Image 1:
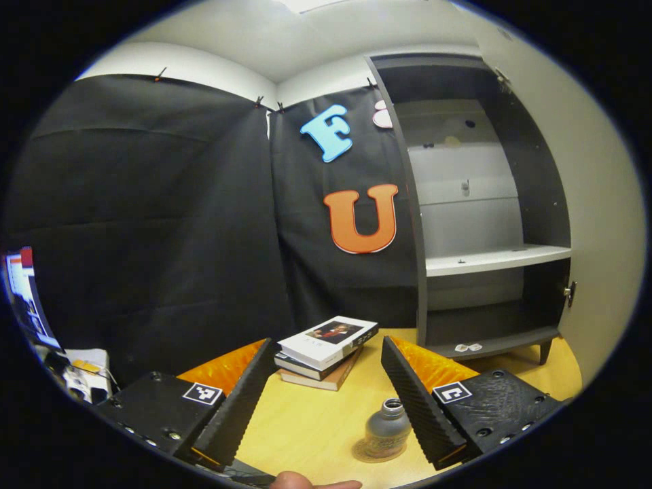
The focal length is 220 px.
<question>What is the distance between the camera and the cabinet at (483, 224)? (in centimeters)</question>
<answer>51.3 cm</answer>
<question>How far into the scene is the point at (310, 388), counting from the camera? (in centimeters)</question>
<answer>43.3 cm</answer>
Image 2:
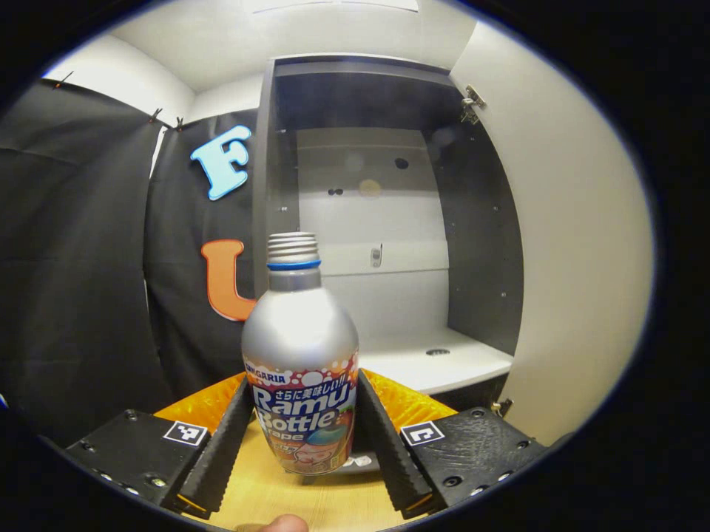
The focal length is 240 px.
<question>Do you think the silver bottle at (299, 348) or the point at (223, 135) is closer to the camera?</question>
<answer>The silver bottle at (299, 348)</answer>
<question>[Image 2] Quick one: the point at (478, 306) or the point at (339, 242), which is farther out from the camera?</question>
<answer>The point at (339, 242)</answer>
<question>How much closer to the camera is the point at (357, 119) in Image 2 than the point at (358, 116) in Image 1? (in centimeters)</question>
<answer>34.4 cm</answer>
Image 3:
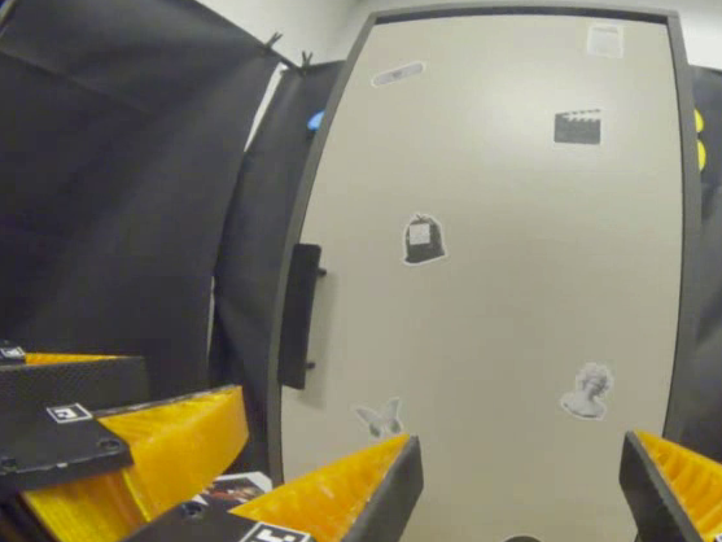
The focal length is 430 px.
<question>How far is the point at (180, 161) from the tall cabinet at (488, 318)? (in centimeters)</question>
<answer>108.3 cm</answer>
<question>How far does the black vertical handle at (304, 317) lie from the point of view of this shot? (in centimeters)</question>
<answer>38.0 cm</answer>
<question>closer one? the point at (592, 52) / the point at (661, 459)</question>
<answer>The point at (661, 459)</answer>
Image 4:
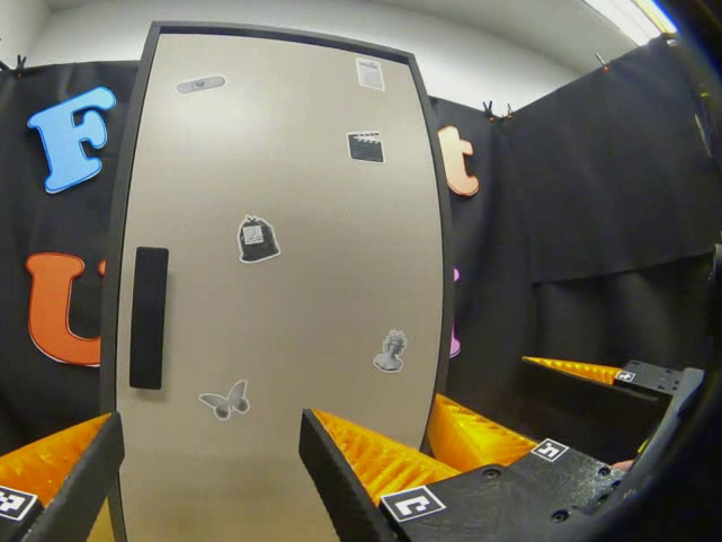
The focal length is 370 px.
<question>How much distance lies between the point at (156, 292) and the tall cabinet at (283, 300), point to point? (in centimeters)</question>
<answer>12.4 cm</answer>
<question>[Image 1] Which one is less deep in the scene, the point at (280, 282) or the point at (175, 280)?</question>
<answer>The point at (175, 280)</answer>
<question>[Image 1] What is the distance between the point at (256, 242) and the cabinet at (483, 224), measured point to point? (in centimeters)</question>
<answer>81.6 cm</answer>
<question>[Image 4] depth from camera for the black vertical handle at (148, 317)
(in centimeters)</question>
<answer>28.0 cm</answer>
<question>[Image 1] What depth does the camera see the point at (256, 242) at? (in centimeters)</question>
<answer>84.5 cm</answer>
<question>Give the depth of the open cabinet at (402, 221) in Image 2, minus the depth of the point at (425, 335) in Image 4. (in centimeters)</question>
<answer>12.4 cm</answer>
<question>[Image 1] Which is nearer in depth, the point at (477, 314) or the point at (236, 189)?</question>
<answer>The point at (477, 314)</answer>
